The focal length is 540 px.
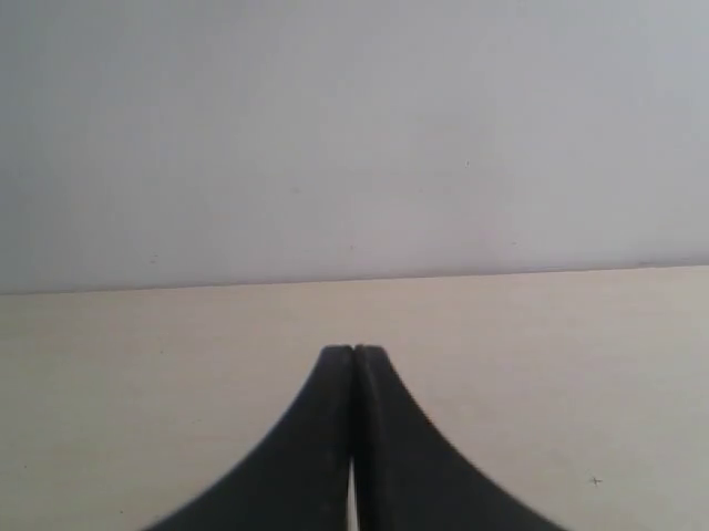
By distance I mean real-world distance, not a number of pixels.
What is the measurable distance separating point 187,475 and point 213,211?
340 mm

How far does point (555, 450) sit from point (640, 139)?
506mm

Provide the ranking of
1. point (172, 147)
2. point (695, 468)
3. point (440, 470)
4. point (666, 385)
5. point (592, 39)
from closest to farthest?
point (440, 470), point (695, 468), point (666, 385), point (172, 147), point (592, 39)

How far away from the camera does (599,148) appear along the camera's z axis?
760 millimetres

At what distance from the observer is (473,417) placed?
0.482 meters

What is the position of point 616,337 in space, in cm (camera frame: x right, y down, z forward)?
(30.8, 11.3, 64.1)

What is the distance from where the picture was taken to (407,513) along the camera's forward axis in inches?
2.39

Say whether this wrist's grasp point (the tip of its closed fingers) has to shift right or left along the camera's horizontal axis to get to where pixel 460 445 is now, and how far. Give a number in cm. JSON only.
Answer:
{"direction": "right", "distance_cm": 8.6}

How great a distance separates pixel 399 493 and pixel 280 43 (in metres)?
0.597

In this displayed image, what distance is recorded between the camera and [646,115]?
2.470 feet

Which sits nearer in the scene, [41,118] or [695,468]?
[695,468]

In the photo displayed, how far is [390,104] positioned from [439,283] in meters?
0.254

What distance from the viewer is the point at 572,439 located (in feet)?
1.522

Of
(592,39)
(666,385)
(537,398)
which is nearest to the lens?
(537,398)

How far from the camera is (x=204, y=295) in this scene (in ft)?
2.183

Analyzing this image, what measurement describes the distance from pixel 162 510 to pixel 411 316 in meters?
0.360

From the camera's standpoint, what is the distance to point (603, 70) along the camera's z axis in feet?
2.322

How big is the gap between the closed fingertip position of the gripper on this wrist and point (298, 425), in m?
0.038

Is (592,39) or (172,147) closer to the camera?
(172,147)

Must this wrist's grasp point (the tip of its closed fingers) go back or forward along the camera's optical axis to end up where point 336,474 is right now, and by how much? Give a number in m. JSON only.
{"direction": "back", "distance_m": 0.049}

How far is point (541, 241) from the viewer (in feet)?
2.642

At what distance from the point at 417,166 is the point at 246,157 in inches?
8.54

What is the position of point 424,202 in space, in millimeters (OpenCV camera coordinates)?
(97, -51, 729)

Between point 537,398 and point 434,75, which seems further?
point 434,75

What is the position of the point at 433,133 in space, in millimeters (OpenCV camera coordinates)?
(103, -137, 690)

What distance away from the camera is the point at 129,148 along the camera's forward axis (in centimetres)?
61.0

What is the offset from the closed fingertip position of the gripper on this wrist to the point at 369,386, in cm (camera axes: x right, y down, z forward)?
(0.1, -0.6, -2.4)
